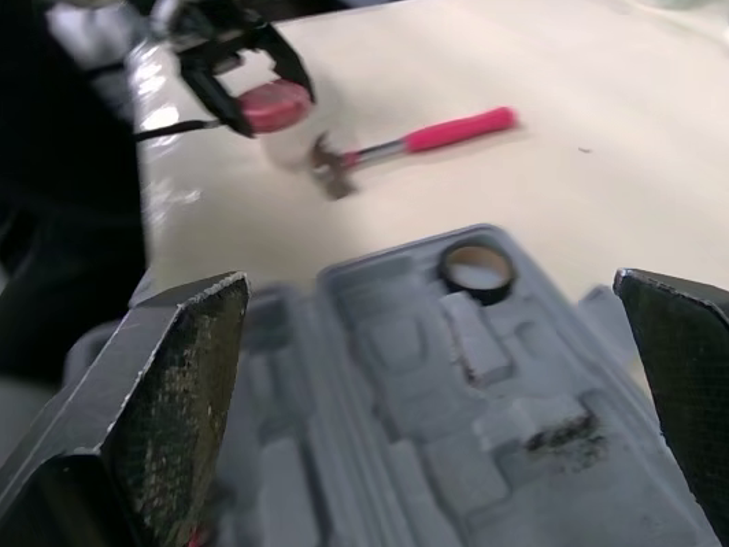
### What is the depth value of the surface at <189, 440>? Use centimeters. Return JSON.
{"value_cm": 7.2}

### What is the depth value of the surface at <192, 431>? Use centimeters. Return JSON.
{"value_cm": 7.2}

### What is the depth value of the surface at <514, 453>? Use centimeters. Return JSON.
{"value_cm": 22.5}

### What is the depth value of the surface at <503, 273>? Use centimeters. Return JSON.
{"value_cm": 29.5}

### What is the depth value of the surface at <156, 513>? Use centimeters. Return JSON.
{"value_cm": 6.3}

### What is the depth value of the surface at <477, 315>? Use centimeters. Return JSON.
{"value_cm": 27.7}

